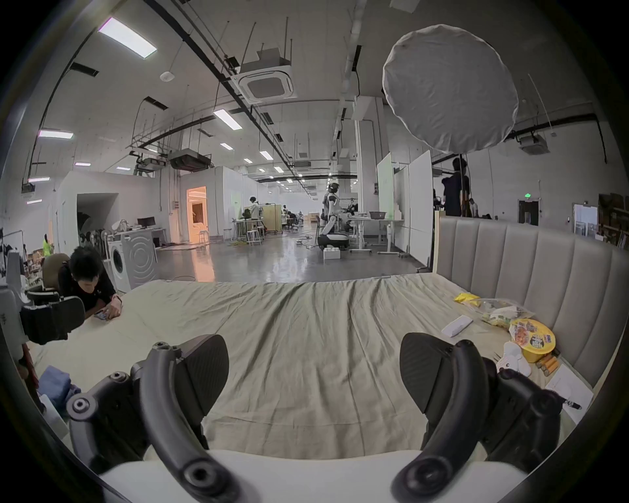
<question>What's the z-distance of the surface at (273, 179) from the camera? (in m) Roughly is fine.</question>
<answer>~7.0 m</answer>
<question>What depth does the camera see the surface at (261, 254) at? (in m) Roughly is fine.</question>
<answer>~4.3 m</answer>
<question>what is distance of the surface at (202, 197) to the camera
(in m) Roughly is fine.</question>
<answer>~6.5 m</answer>
<question>Would the surface at (170, 318) be more than 1 m from the camera in this shot?</question>
<answer>No</answer>
<question>Quick one: the surface at (170, 157) nearer the lens than the surface at (288, 278)?</question>
<answer>No</answer>
<question>I'd like to know the distance between the surface at (170, 157) and the surface at (170, 318). (in m) Roughly is fine.</question>
<answer>~7.3 m</answer>
